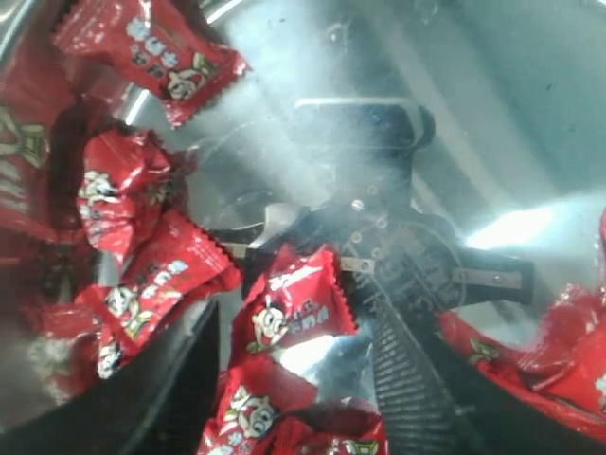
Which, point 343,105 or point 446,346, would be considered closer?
point 446,346

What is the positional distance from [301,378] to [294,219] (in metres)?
0.050

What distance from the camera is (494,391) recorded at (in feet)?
0.253

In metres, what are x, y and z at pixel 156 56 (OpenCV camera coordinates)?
(-0.036, -0.038, 0.118)

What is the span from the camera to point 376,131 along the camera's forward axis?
13.3 centimetres

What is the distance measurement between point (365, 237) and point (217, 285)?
47 mm

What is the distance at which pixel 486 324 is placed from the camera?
138 mm

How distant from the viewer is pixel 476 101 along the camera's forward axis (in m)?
0.128

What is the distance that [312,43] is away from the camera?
131 mm

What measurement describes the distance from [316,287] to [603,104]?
90 mm

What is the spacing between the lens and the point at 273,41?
5.21 inches

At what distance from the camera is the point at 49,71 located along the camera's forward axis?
0.117 m

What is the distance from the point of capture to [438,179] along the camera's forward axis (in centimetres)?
13.3

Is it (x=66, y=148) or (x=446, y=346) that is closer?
(x=446, y=346)

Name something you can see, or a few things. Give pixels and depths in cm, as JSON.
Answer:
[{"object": "red candy", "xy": [294, 314], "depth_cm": 12.9}]

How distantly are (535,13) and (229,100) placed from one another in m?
0.085

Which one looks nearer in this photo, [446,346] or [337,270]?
[446,346]

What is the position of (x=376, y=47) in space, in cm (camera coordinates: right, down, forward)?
(2.1, -4.4, 12.9)
